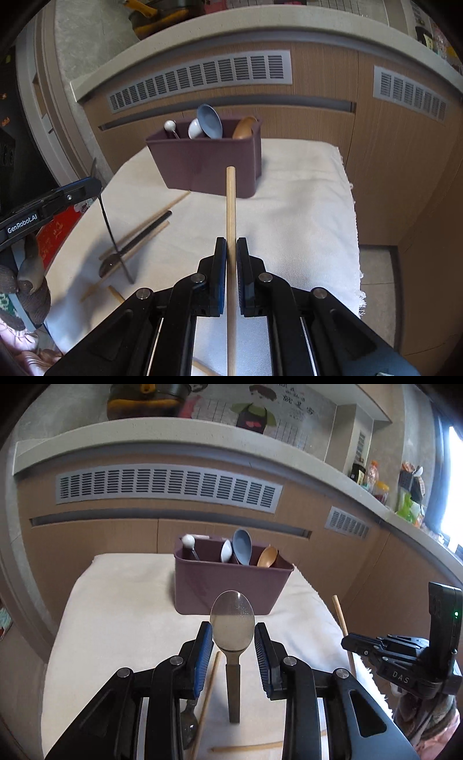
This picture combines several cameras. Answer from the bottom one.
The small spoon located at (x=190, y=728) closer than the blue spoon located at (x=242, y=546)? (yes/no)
Yes.
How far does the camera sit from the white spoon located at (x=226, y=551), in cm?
From the lens, the white spoon located at (x=226, y=551) is about 28.7 centimeters away.
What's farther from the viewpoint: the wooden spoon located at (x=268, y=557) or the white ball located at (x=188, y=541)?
Of the pair the wooden spoon located at (x=268, y=557) and the white ball located at (x=188, y=541), the one farther out is the wooden spoon.
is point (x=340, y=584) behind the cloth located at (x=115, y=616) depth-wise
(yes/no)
Yes.
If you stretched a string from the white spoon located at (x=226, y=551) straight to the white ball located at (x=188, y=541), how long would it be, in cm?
Taking depth into account, the white spoon located at (x=226, y=551) and the white ball located at (x=188, y=541) are 6.4 centimeters apart.
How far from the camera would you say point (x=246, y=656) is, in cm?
The estimated depth of point (x=246, y=656) from the camera is 24.8 centimeters.
